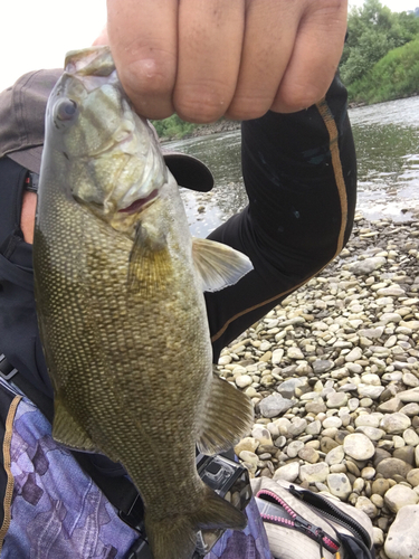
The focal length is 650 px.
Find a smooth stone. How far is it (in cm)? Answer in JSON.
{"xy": [275, 405], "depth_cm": 207.9}
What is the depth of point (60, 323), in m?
0.913
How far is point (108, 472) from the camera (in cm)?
114.4
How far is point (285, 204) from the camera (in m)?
1.106
